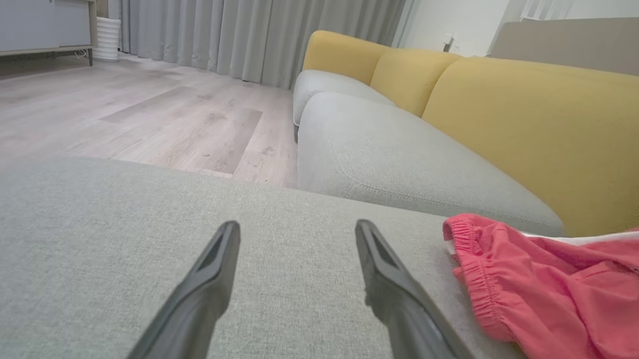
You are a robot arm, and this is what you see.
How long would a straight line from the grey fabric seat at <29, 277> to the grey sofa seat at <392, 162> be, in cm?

approx 61.5 cm

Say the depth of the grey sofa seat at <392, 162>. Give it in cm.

The grey sofa seat at <392, 162> sits about 66.7 cm away.

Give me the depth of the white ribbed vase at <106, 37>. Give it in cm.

Looks like 252.4 cm.

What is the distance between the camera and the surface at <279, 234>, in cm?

The surface at <279, 234> sits about 27.8 cm away.

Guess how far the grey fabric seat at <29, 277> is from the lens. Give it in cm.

Close to 16.9 cm.

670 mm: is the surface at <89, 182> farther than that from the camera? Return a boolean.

false

